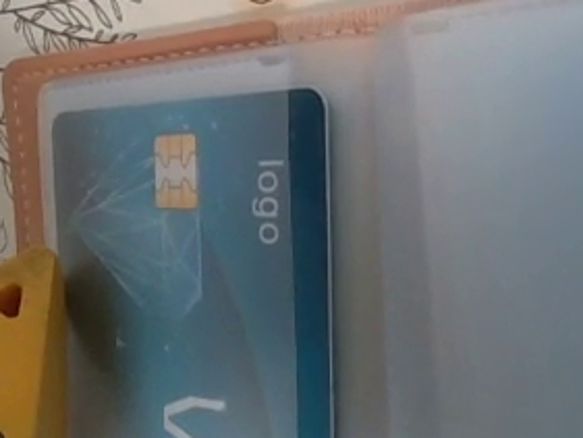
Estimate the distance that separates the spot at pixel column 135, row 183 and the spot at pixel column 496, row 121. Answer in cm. 5.6 centimeters
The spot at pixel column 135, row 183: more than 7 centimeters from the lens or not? yes
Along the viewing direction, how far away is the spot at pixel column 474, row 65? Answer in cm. 10.5 centimeters
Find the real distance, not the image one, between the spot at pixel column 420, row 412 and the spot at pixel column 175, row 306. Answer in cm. 4.0 centimeters
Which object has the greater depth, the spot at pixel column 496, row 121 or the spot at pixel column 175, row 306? the spot at pixel column 175, row 306
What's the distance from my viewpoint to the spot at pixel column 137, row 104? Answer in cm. 12.8 centimeters
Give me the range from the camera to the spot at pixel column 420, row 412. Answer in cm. 11.3 centimeters
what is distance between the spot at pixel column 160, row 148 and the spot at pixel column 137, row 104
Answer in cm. 0.9 centimeters
